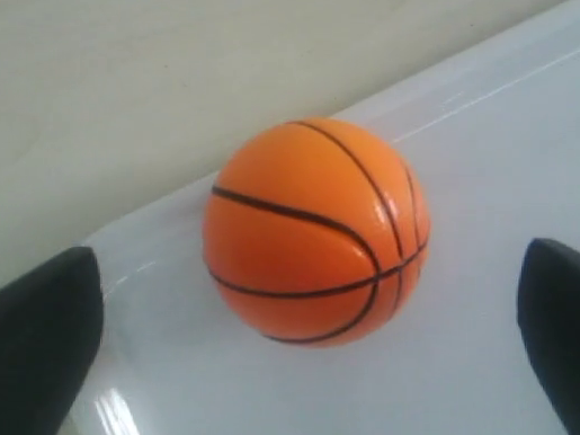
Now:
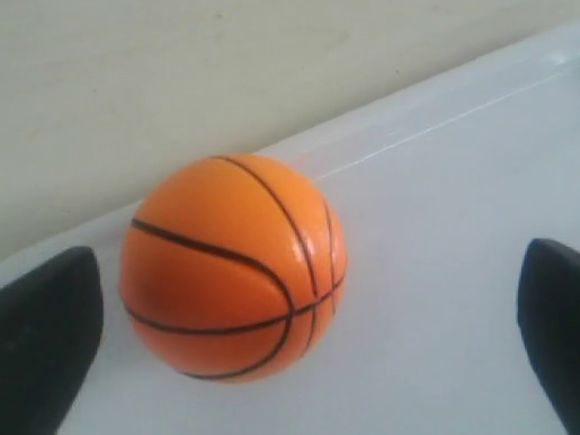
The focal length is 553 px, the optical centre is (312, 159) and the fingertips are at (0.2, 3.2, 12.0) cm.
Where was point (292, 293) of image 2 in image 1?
[377, 255]
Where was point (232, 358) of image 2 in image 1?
[317, 322]
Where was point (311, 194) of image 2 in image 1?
[390, 155]
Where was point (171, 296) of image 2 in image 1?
[255, 261]
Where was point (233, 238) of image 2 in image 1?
[314, 201]
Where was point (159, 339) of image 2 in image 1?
[243, 303]
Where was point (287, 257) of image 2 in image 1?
[370, 219]
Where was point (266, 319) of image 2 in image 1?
[351, 282]
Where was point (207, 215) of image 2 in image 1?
[287, 180]
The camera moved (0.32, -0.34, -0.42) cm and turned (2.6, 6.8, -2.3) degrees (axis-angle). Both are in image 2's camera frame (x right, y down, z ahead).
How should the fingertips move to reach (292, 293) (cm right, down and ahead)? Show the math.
In image 1: (377, 255)
Lens distortion: small
With the camera's turn undone = (377, 255) rotated by (-2.6, -6.8, 2.3) degrees = (307, 282)
Disparity in x = 307 - 292 = 15 px
Pixels from centre = 307 - 312 = -5 px
Depth = (focal length * move right - pixels from centre * move ahead) / disparity = (553 * 0.32 - (-5) * (-0.42)) / 15 = (176.96 - 2.1) / 15 = 174.86 / 15 = 11.7 cm
Right of the camera = (x - centre x) * depth / focal length = (292 - 312) * 11.7 / 553 = -0.4 cm
Down from the camera = (y - centre y) * depth / focal length = (293 - 159) * 11.7 / 553 = 2.8 cm
Offset = (right, down, depth) - fingertips = (-0.4, 2.8, 11.7) - (0.2, 3.2, 12.0) = (-0.6, -0.4, -0.3) cm
Between the fingers? yes
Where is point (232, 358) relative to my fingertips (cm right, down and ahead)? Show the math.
In image 1: (317, 322)
Lens distortion: small, but the parallax is too slight for a reliable depth
Estimated depth: about 12.6 cm
Right of the camera = (x - centre x) * depth / focal length = (232 - 312) * 12.6 / 553 = -1.8 cm
Down from the camera = (y - centre y) * depth / focal length = (358 - 159) * 12.6 / 553 = 4.5 cm
Offset = (right, down, depth) - fingertips = (-1.8, 4.5, 12.6) - (0.2, 3.2, 12.0) = (-2.0, 1.3, 0.6) cm
Between the fingers? maybe
